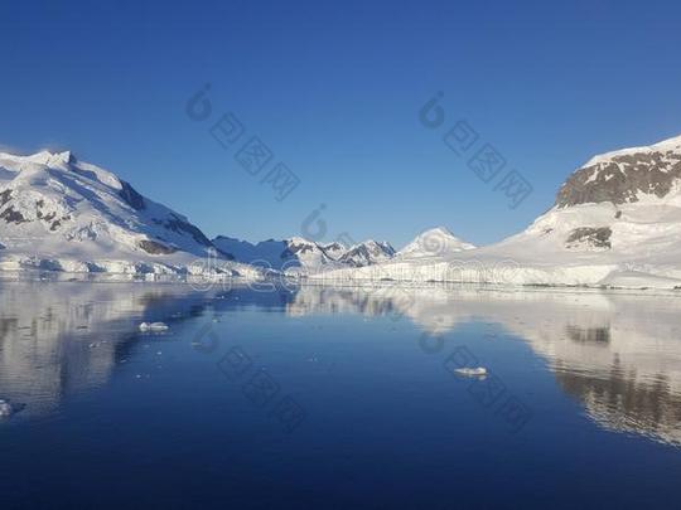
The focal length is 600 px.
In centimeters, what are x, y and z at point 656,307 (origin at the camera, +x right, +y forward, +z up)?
(3586, 6775, -602)

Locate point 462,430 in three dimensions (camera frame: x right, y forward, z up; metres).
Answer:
(3.73, 18.43, -5.38)

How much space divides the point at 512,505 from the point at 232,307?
5248 cm

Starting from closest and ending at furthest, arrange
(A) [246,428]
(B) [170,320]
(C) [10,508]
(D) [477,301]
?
(C) [10,508], (A) [246,428], (B) [170,320], (D) [477,301]

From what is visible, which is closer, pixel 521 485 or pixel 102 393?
pixel 521 485

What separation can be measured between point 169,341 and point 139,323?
998 cm

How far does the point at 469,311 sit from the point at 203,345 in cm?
3359

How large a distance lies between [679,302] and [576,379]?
61416 mm

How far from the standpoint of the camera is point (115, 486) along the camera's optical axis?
13241mm

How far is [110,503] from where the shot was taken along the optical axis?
488 inches

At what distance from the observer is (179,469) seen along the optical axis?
1451cm

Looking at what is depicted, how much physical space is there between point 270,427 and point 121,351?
1517cm

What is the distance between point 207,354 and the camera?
3107 cm

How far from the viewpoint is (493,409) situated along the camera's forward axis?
68.7 feet

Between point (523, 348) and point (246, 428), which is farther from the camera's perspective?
point (523, 348)

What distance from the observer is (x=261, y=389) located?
23.2 m

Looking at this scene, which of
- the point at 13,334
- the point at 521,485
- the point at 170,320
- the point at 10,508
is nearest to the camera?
the point at 10,508

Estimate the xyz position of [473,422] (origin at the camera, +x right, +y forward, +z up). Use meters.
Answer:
(4.28, 19.33, -5.40)

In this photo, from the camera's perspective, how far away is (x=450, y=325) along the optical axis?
154 feet

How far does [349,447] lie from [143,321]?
32.2 m

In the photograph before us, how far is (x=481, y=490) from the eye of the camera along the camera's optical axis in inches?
536

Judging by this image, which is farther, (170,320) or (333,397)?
(170,320)

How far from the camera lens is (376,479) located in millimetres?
14272
